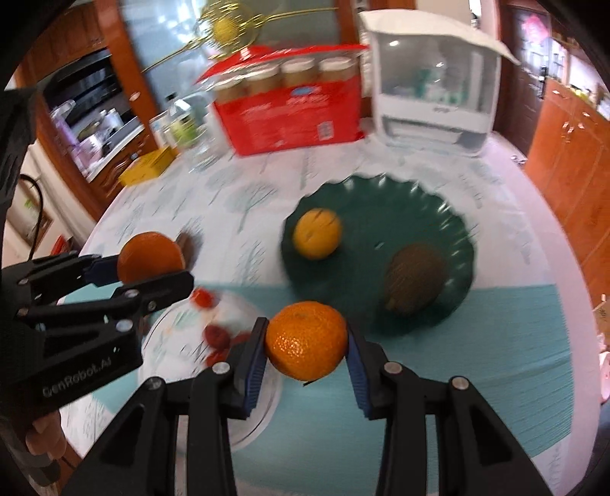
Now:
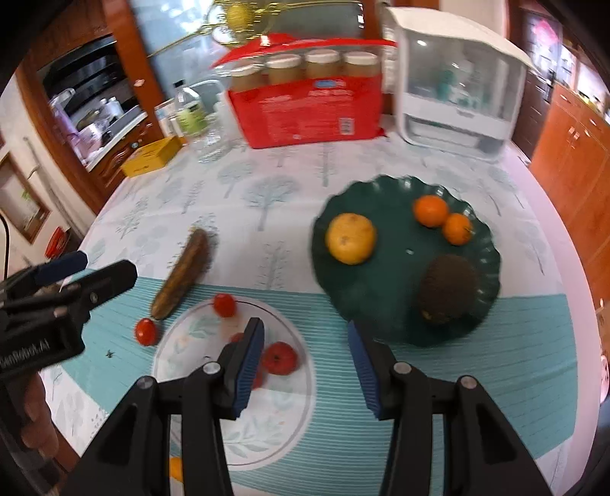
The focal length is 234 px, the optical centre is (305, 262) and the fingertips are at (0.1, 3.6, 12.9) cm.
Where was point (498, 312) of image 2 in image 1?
[474, 302]
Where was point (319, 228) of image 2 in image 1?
[288, 227]
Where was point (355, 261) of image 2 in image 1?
[319, 255]
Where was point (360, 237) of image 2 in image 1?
[324, 233]
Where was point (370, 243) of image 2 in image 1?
[335, 237]
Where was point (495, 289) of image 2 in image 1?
[468, 279]
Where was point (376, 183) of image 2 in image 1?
[348, 182]
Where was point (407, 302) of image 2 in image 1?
[375, 293]
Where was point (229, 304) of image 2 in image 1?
[207, 299]
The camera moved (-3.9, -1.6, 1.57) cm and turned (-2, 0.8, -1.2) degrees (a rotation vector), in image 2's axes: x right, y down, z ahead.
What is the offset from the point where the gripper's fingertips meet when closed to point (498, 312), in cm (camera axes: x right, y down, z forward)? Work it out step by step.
Same point in image 1: (474, 302)
Lens distortion: too large to triangulate
Depth ≈ 20.7 cm
Right of the camera ≈ 23.5 cm
Down from the camera ≈ 6.1 cm
From the fingertips = (right, down, depth) − fingertips = (23.5, 6.1, 20.7) − (0.1, 3.6, 12.9) = (23.4, 2.5, 7.8) cm
Would the fingertips close on that exact spot? no
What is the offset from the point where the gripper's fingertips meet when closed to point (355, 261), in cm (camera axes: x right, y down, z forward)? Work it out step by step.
Same point in image 1: (319, 255)
Lens distortion: small
Without the rotation = (319, 255) rotated by (2, -0.8, 1.2) degrees = (316, 247)
Disparity in x = 316 − 355 = -39 px
Pixels from centre = 316 − 305 = 11 px
Depth = (focal length × move right − pixels from centre × move ahead) / disparity = (234 × (-3.9) − 11 × 1.57) / (-39) = (-912.6 − 17.27) / (-39) = -929.87 / (-39) = 23.8 cm
Right of the camera = (x − centre x) × depth / focal length = (355 − 305) × 23.8 / 234 = 5.1 cm
Down from the camera = (y − centre y) × depth / focal length = (261 − 262) × 23.8 / 234 = -0.1 cm
From the fingertips = (right, down, depth) − fingertips = (5.1, -0.1, 23.8) − (0.1, 3.6, 12.9) = (5.0, -3.7, 10.9) cm
Would the fingertips close on that exact spot? no
